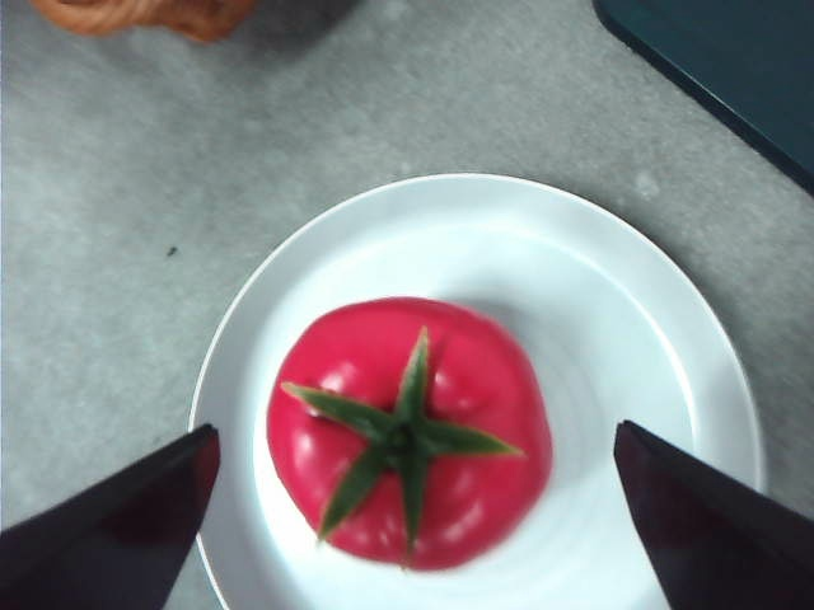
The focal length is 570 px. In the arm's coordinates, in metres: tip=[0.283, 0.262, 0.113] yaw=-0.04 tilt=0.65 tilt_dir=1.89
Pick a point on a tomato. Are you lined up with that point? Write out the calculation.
Tomato: at (411, 432)
Spot straight below the gripper: (440, 440)
Error right in the picture: about -0.007 m
Error up in the picture: about 0.002 m
Picture right, in the arm's axes = (cos(yaw), sin(yaw)) = (cos(-0.04), sin(-0.04)) = (0.999, -0.040)
Picture up, in the arm's axes = (-sin(yaw), cos(yaw)) = (0.040, 0.999)
Move = error right * picture right + error up * picture up = -0.007 * (0.999, -0.040) + 0.002 * (0.040, 0.999) = (-0.007, 0.002) m
Target = tip + move = (0.283, 0.262) + (-0.007, 0.002) = (0.276, 0.264) m
Length of the move = sqrt((-0.007)^2 + 0.002^2) = 0.007 m
Lined up (within 0.02 m)? 0.007 < 0.02, so yes
